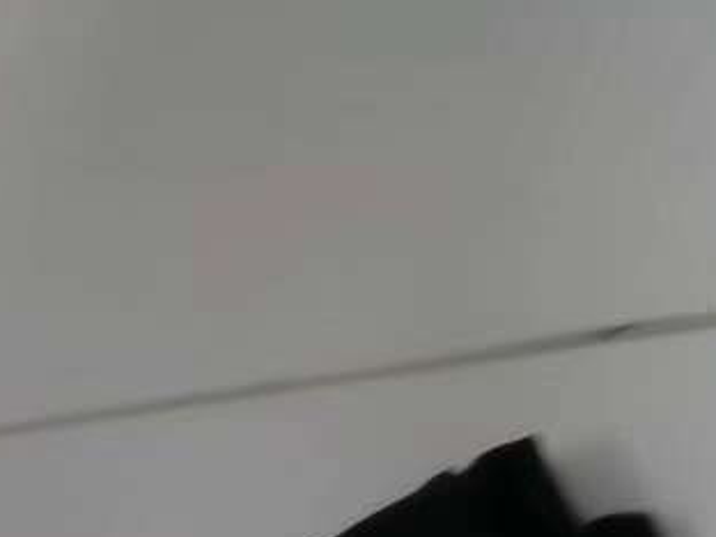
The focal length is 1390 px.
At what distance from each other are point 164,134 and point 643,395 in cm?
26.8

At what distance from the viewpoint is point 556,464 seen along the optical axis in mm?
344

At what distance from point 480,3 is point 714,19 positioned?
99mm

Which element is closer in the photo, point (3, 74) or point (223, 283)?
point (223, 283)

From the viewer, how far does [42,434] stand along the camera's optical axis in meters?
0.457

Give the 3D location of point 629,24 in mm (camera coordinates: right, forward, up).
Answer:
(88, 453, 79)

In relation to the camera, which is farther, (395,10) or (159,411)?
(395,10)

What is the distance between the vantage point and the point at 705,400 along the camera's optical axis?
1.103ft

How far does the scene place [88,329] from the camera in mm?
486

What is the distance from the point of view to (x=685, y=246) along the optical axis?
1.226ft

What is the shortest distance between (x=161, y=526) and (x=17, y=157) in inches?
9.99

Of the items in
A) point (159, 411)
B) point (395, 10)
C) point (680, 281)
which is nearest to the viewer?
point (680, 281)

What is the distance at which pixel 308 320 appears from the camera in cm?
43.0

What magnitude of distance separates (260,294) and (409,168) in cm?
6.4

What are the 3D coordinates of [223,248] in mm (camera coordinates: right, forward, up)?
(-46, 479, 7)

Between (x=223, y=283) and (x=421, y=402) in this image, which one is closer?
(x=421, y=402)

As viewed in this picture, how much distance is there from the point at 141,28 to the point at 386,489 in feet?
1.075

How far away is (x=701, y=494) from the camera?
0.318 meters

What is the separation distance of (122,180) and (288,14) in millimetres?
97

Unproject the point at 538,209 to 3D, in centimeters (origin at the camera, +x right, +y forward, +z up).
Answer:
(5.4, 41.3, 1.7)

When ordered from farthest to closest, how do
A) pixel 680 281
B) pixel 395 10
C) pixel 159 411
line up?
pixel 395 10, pixel 159 411, pixel 680 281

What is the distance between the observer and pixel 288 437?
1.308 ft

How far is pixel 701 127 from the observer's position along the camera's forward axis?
0.403 metres
